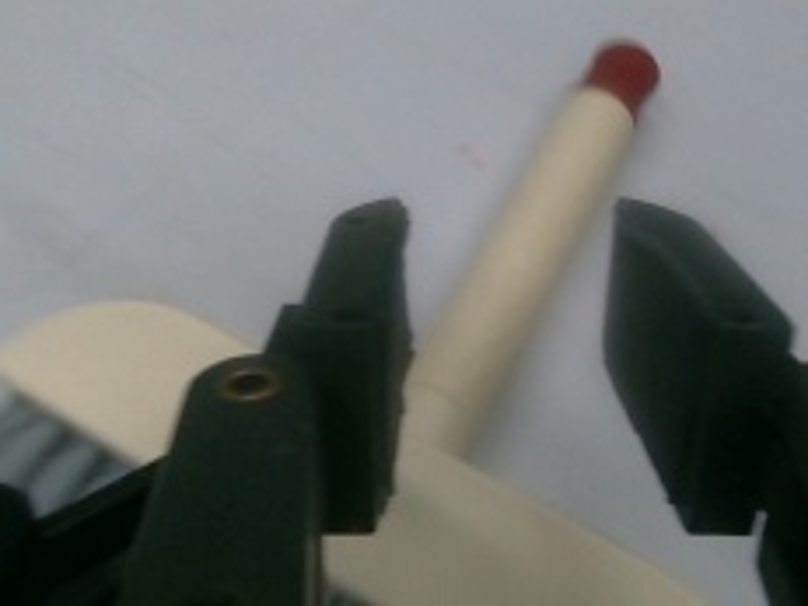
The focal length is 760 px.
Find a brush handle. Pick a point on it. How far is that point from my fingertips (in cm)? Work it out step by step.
Where the fingertips would meet: at (506, 285), depth ≈ 11.2 cm
Brush handle: at (529, 243), depth ≈ 18.8 cm
Ahead = object depth - fingertip depth = 18.8 - 11.2 = 7.6 cm
Right of the fingertips ≈ 1.2 cm
Down from the fingertips ≈ -0.6 cm
Total distance = √(ahead² + right² + down²) = √(7.6² + 1.2² + (-0.6)²) = 7.7 cm
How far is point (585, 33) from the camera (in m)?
0.245
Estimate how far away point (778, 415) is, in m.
0.072
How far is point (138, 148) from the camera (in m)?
0.198
